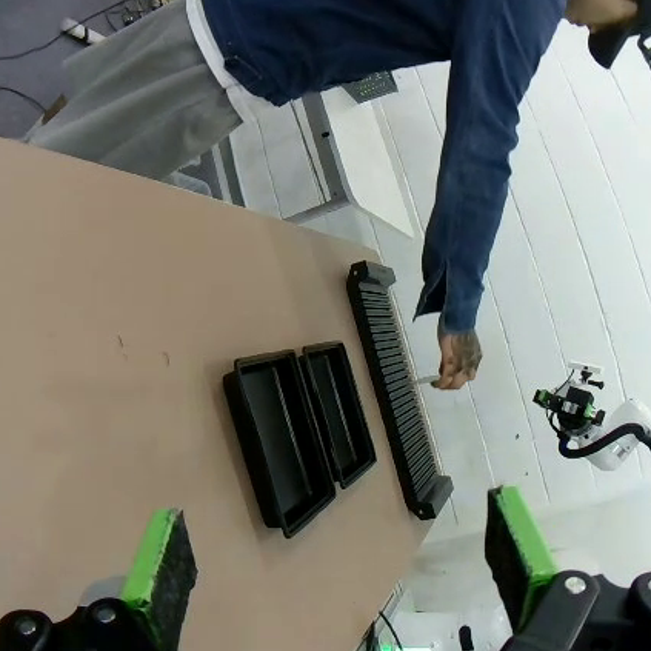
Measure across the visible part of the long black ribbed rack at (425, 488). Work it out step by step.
Physical size ≈ 47.7 cm
Opposite edges: (364, 262), (435, 516)
Size in the image = √((435 − 364)² + (516 − 262)²) = 264 px
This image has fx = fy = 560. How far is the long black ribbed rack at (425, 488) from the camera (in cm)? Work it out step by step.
Depth = focal length × physical size / size in the image = 560 × 47.7 / 264 = 101.2 cm
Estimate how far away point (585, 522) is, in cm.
194.0
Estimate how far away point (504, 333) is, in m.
2.023
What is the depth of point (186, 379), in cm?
50.9
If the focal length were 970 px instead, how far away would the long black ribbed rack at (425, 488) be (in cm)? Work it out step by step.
Depth = focal length × physical size / size in the image = 970 × 47.7 / 264 = 175.3 cm
